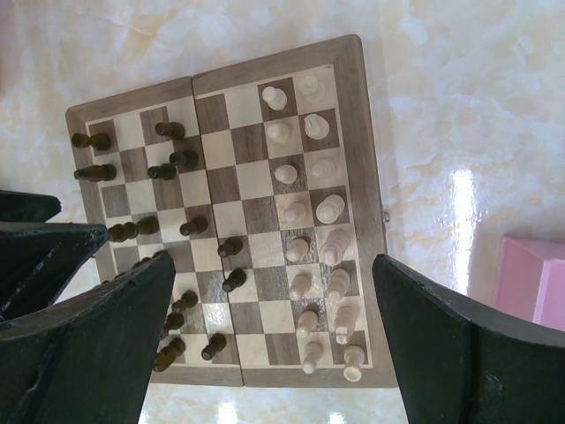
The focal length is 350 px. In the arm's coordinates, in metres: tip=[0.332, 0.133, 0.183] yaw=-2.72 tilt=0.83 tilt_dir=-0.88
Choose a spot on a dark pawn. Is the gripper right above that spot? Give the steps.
Dark pawn: pixel (216, 344)
Spot straight below the gripper: (324, 225)
Offset right in the picture ≈ -0.097 m
Offset up in the picture ≈ -0.112 m
Picture right, in the arm's axes = (cos(yaw), sin(yaw)) = (cos(-2.72), sin(-2.72)) = (-0.912, -0.409)
Picture up, in the arm's axes = (-sin(yaw), cos(yaw)) = (0.409, -0.912)
Move = offset right × picture right + offset up × picture up = -0.097 × (-0.912, -0.409) + (-0.112) × (0.409, -0.912) = (0.043, 0.142) m
New position = tip + move = (0.332, 0.133) + (0.043, 0.142) = (0.375, 0.275) m
Length of the move = √(0.043² + 0.142²) = 0.148 m
Lined up (within 0.02 m)? 0.148 ≥ 0.02, so no
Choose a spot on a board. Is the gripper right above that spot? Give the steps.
Board: pixel (232, 189)
Spot straight below the gripper: (324, 225)
Offset right in the picture ≈ -0.081 m
Offset up in the picture ≈ 0.029 m
Picture right, in the arm's axes = (cos(yaw), sin(yaw)) = (cos(-2.72), sin(-2.72)) = (-0.912, -0.409)
Picture up, in the arm's axes = (-sin(yaw), cos(yaw)) = (0.409, -0.912)
Move = offset right × picture right + offset up × picture up = -0.081 × (-0.912, -0.409) + 0.029 × (0.409, -0.912) = (0.086, 0.007) m
New position = tip + move = (0.332, 0.133) + (0.086, 0.007) = (0.418, 0.140) m
Length of the move = √(0.086² + 0.007²) = 0.086 m
Lined up (within 0.02 m)? 0.086 ≥ 0.02, so no
